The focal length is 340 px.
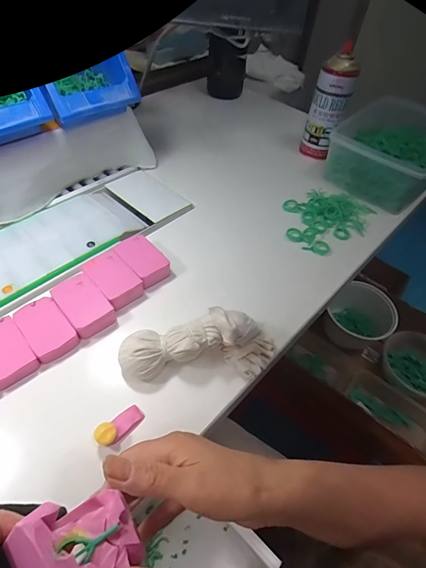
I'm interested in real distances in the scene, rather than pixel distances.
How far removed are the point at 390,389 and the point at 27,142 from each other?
0.700 meters

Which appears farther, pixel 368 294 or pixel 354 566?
pixel 368 294

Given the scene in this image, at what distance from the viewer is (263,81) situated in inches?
43.76

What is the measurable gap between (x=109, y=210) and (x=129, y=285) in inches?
6.69

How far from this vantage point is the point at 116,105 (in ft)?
1.557

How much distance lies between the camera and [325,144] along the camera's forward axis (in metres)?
0.646

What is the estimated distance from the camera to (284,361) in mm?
582

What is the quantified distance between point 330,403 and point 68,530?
0.455 metres

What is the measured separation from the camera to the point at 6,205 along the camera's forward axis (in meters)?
0.474

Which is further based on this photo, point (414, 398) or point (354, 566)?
point (414, 398)

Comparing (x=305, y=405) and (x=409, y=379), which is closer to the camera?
(x=305, y=405)

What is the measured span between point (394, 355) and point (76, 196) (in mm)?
652

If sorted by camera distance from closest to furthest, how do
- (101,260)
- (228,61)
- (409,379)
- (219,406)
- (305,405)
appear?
1. (219,406)
2. (101,260)
3. (305,405)
4. (409,379)
5. (228,61)

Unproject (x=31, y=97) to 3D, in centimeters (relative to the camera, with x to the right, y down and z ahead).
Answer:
(-22.1, -22.7, 41.7)

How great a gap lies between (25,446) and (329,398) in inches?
20.98

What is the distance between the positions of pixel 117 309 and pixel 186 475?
232 millimetres

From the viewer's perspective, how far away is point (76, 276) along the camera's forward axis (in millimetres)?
409

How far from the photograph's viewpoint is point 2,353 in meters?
0.346

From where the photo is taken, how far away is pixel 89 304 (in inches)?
15.16

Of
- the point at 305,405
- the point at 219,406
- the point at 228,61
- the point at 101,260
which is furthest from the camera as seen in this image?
the point at 228,61

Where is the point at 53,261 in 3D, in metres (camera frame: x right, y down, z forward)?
(-0.204, -0.028, 0.438)

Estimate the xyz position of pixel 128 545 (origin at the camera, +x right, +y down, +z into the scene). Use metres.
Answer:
(-0.050, 0.154, 0.202)
